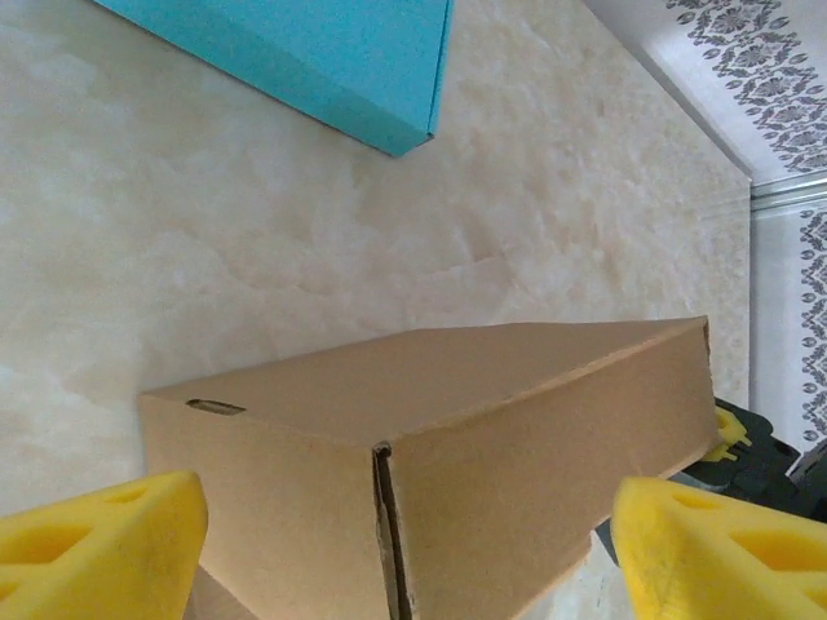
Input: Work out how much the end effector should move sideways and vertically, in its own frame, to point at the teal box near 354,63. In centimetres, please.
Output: Left 2.6 centimetres, up 7.3 centimetres
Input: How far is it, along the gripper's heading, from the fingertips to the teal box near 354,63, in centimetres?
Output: 19.6 centimetres
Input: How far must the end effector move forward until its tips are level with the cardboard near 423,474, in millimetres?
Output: 11 millimetres
